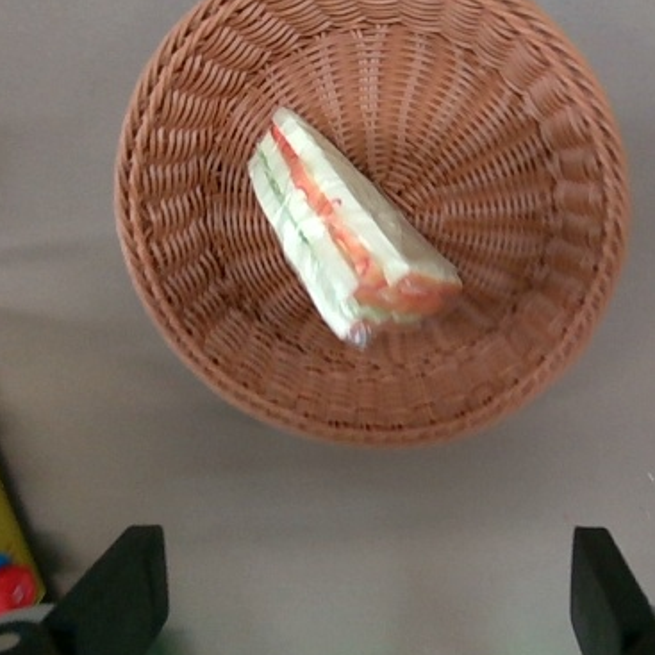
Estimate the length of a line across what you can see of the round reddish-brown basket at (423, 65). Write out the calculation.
Real size ~ 28.6 cm
Edge pixels: (116, 194), (627, 194)
Size in pixels = 627 - 116 = 511 px
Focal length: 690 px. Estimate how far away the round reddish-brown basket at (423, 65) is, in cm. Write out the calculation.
Distance from the camera = focal length * real size / size in pixels = 690 * 28.6 / 511 = 38.6 cm
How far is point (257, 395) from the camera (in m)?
0.441
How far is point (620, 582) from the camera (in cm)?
12.2
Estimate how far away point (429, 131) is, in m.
0.415
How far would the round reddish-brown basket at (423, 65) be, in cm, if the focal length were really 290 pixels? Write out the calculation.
Distance from the camera = focal length * real size / size in pixels = 290 * 28.6 / 511 = 16.2 cm
